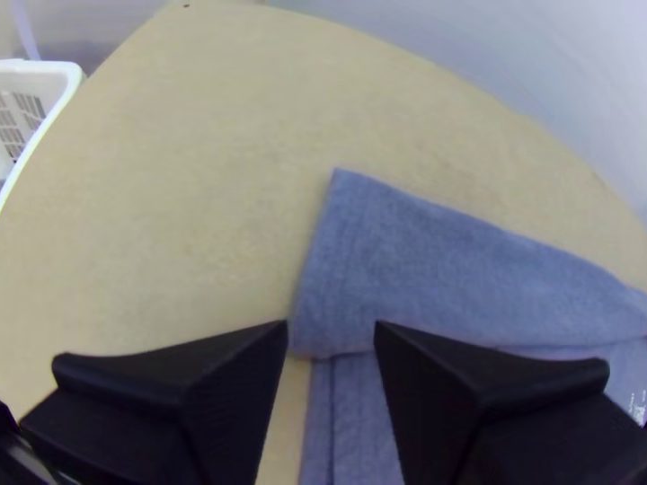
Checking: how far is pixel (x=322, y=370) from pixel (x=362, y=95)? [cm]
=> 20
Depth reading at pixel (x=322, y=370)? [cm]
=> 15
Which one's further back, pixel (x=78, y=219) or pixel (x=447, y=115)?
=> pixel (x=447, y=115)
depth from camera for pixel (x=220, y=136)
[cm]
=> 19
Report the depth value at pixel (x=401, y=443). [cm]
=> 8
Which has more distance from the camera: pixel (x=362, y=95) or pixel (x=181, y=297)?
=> pixel (x=362, y=95)
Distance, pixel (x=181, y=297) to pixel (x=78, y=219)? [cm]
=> 9
